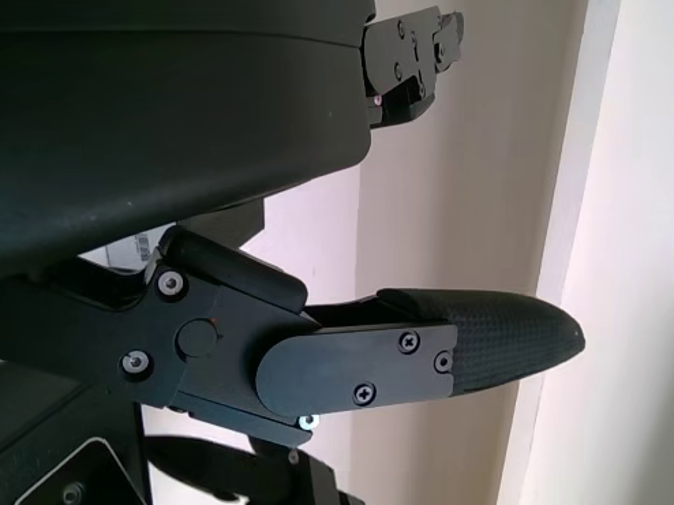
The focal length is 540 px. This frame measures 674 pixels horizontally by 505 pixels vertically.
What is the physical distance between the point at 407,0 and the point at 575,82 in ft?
0.441

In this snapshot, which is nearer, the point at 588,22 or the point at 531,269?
the point at 588,22

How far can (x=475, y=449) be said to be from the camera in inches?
19.93

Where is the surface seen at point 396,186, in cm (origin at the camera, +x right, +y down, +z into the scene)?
(4.8, -5.4, 44.3)

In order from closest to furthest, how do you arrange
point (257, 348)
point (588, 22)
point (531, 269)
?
point (257, 348) < point (588, 22) < point (531, 269)

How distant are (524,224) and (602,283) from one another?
77 millimetres

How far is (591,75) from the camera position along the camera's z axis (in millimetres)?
332

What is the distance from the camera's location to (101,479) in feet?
0.488

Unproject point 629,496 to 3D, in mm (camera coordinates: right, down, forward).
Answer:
(270, 225, 491)

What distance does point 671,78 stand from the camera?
0.361 meters

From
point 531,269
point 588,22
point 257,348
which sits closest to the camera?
point 257,348

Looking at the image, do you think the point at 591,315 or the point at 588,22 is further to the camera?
the point at 591,315

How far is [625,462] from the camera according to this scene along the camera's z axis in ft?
1.568

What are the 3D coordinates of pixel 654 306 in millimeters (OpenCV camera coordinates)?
(246, 42, 419)

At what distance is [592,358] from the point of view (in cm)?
44.6

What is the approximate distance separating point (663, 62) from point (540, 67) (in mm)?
76

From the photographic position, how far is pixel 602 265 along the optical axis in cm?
41.5

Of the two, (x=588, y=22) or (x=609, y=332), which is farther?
(x=609, y=332)

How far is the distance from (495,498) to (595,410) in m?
0.118

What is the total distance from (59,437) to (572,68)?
13.62 inches

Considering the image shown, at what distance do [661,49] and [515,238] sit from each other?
0.157 metres

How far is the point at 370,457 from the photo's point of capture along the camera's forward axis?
555 millimetres

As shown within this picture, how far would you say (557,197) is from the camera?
14.31 inches
